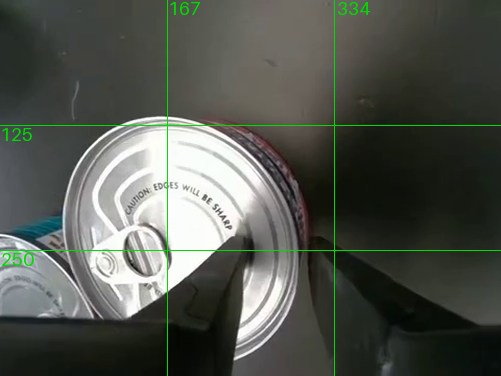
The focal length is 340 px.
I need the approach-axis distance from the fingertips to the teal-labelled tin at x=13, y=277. 0.4 inches in the pointing direction.
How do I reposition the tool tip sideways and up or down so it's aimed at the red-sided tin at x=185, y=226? 1.0 inches left and 0.4 inches up in the gripper's frame.
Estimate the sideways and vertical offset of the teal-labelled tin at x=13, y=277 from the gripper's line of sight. I'd say 3.7 inches left and 0.7 inches down.
